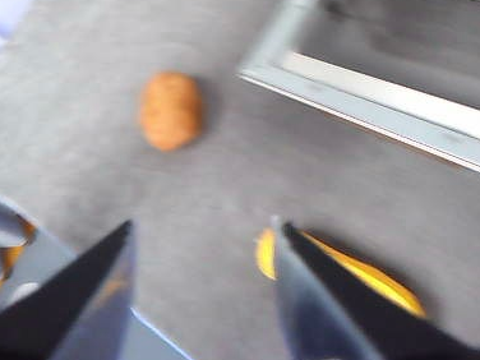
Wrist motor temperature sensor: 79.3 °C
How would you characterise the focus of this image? The image is noticeably blurry, with few sharp details.
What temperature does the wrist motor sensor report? 79.3 °C
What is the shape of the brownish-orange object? Rounded and roughly oval.
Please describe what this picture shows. The picture shows a grey surface with a brownish-orange rounded object, a long yellow object partly hidden behind dark gripper fingers, and part of a metallic-edged frame or container.
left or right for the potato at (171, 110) Left.
